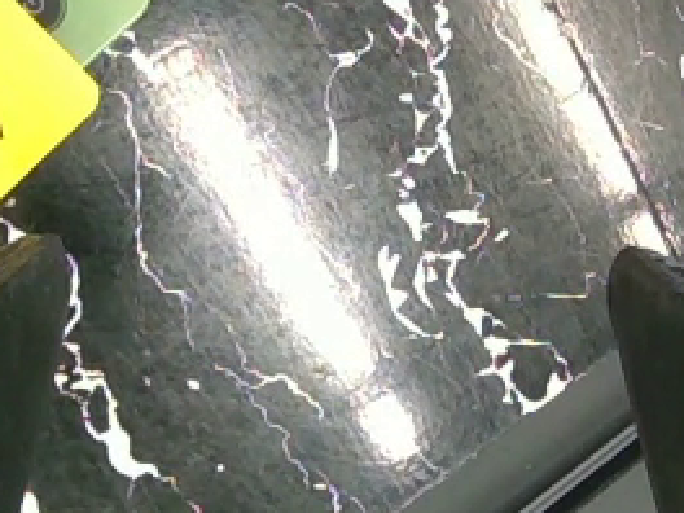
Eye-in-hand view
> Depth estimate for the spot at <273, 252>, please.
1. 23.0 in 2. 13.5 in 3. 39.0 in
2. 13.5 in
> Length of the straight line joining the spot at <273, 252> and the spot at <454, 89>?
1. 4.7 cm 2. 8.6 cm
2. 8.6 cm
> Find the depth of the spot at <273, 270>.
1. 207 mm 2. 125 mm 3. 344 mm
3. 344 mm
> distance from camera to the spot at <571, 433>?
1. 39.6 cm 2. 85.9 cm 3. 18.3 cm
1. 39.6 cm
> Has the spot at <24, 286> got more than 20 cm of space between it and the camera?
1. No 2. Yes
1. No
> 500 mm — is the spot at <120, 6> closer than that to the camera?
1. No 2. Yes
2. Yes
